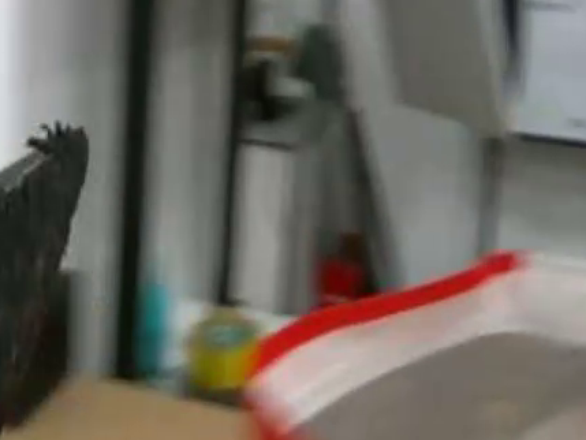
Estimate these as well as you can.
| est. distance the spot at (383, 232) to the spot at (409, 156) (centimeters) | 28 |
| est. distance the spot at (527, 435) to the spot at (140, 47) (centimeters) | 66 |
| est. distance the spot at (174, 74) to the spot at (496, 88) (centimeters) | 81 |
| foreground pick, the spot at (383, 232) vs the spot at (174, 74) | spot at (174, 74) |
